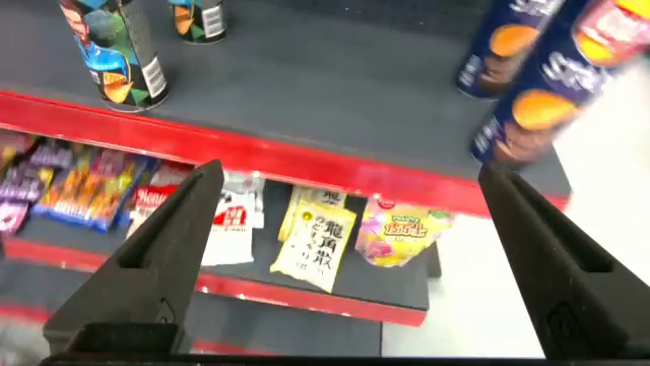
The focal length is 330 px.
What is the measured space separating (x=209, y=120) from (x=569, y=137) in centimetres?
213.2

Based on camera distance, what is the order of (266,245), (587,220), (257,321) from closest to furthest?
(266,245) → (257,321) → (587,220)

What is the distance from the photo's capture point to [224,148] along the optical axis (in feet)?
1.146

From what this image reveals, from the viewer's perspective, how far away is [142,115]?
0.341 meters

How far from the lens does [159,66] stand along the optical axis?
333 millimetres

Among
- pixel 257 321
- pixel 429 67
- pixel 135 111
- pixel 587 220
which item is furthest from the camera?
pixel 587 220

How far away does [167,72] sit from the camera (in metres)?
0.389

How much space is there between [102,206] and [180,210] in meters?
0.739

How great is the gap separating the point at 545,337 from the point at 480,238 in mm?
1466

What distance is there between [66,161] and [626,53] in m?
0.968

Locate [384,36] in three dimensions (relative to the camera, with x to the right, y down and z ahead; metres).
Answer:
(0.089, -0.233, 0.522)

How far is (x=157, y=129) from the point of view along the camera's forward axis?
344 millimetres

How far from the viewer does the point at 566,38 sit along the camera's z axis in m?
0.256

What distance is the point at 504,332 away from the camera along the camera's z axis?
3.953 ft

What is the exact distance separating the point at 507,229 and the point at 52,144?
99.4 cm

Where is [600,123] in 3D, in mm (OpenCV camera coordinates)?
(1619, -367, 1992)

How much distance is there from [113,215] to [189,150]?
465 mm

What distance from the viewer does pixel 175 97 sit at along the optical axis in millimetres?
360

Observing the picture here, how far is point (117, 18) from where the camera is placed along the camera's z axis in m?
0.264

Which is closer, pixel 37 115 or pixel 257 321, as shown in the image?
pixel 37 115

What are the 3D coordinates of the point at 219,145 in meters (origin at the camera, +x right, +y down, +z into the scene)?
(-0.112, -0.041, 0.348)

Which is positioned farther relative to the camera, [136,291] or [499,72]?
[499,72]

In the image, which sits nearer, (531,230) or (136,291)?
(136,291)
